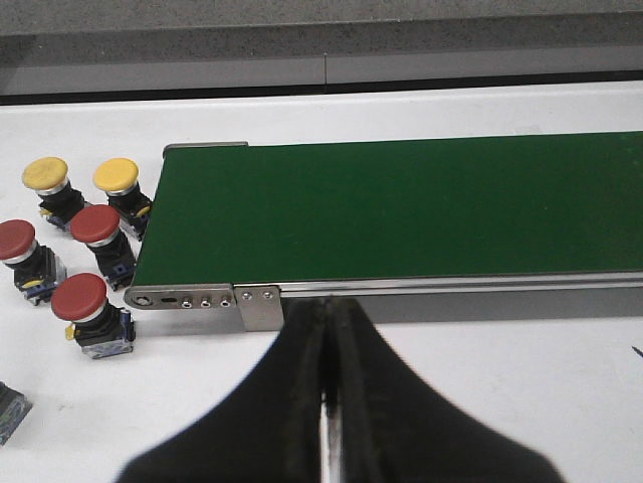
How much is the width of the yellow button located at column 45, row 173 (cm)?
3.6 centimeters
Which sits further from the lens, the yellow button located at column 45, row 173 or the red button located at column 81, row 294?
the yellow button
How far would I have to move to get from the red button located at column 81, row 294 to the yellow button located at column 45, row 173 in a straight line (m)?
0.141 meters
